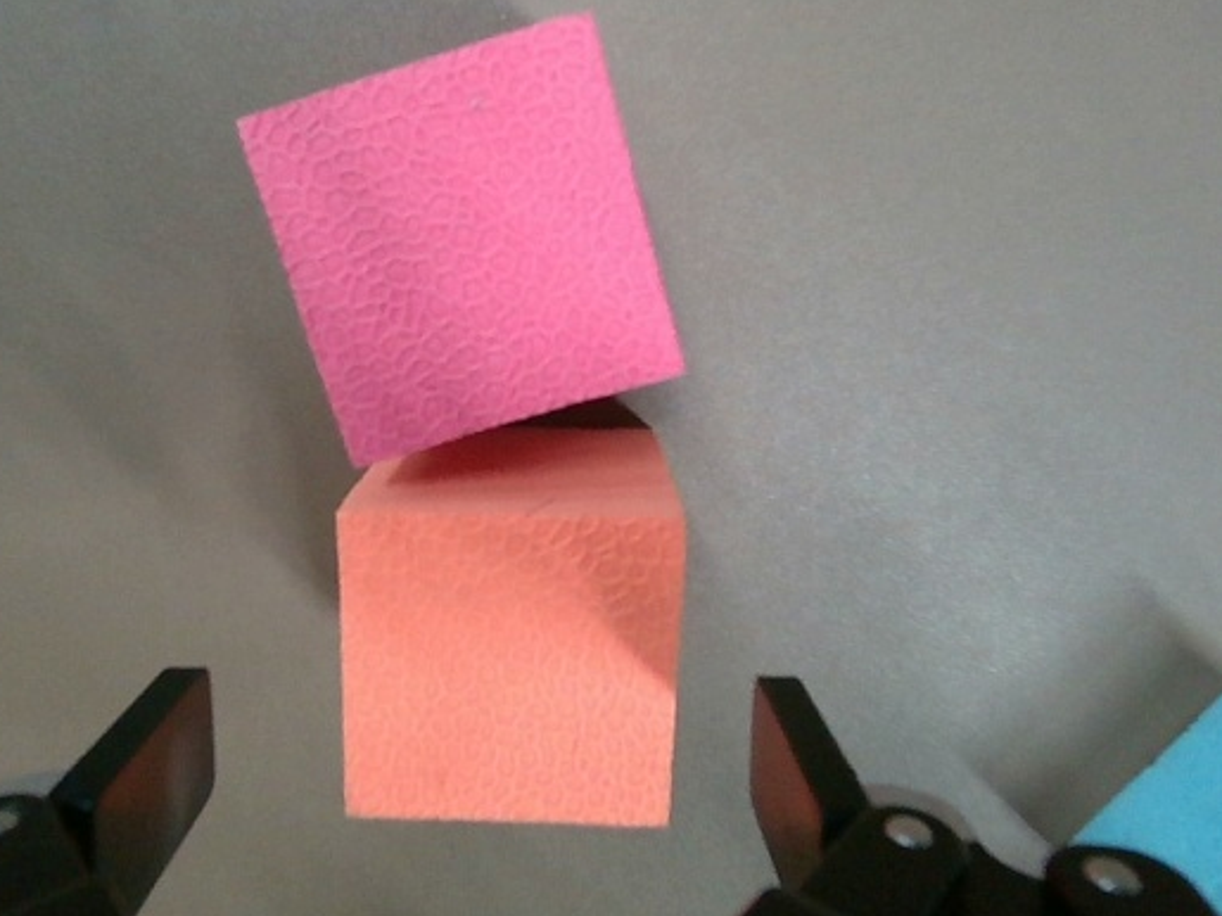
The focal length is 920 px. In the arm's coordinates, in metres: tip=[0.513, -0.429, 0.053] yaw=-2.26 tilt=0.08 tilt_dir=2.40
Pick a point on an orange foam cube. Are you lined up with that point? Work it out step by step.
Orange foam cube: pixel (511, 653)
Spot straight below the gripper: (483, 723)
Error right in the picture ~ 0.006 m
Error up in the picture ~ 0.014 m
Picture right, in the arm's axes = (cos(yaw), sin(yaw)) = (cos(-2.26), sin(-2.26)) = (-0.636, -0.772)
Picture up, in the arm's axes = (-sin(yaw), cos(yaw)) = (0.772, -0.636)
Move = error right * picture right + error up * picture up = 0.006 * (-0.636, -0.772) + 0.014 * (0.772, -0.636) = (0.007, -0.014) m
Target = tip + move = (0.513, -0.429) + (0.007, -0.014) = (0.520, -0.443) m
Distance to move = sqrt(0.007**2 + (-0.014)**2) = 0.016 m
Lined up (within 0.02 m)? 0.016 < 0.02, so yes
